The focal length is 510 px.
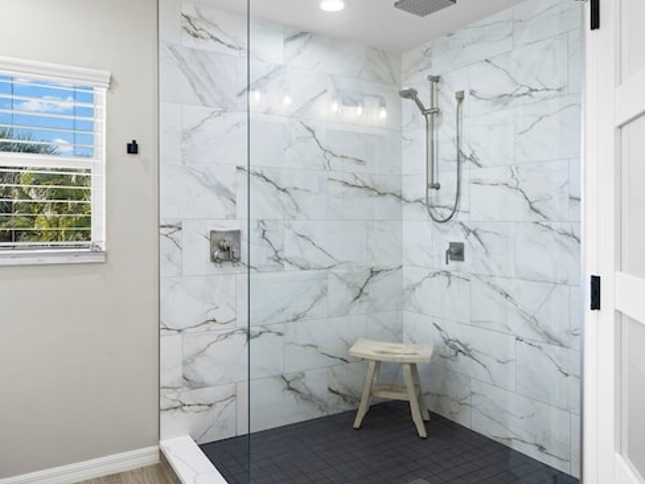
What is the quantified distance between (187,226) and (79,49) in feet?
3.40

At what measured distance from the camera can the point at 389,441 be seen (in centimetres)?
170

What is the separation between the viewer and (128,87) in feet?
8.68

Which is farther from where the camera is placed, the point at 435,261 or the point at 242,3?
the point at 242,3

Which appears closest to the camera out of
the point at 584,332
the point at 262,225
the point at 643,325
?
the point at 643,325

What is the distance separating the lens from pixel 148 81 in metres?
2.70

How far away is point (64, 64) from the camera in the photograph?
248cm

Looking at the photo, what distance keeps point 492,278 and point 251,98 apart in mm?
1200

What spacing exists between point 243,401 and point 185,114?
162cm

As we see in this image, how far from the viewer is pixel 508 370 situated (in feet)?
5.11

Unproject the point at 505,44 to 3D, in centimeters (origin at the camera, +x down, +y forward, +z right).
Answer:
(-59, 153, 55)

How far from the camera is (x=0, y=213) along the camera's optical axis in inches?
93.7

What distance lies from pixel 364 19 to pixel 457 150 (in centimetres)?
60

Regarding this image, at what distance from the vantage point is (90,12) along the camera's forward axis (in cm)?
254

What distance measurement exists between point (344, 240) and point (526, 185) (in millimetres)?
648

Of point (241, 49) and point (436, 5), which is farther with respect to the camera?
point (241, 49)

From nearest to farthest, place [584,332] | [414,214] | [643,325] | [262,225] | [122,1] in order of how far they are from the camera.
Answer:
[643,325] < [584,332] < [414,214] < [262,225] < [122,1]

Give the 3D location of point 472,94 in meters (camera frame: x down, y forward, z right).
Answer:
(-0.45, 1.57, 0.46)

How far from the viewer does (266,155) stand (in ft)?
6.55

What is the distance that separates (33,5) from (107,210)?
103 cm

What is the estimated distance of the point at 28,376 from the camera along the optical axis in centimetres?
243

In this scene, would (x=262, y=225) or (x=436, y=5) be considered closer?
(x=436, y=5)

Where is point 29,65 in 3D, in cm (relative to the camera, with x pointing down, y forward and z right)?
(-84, 238, -139)
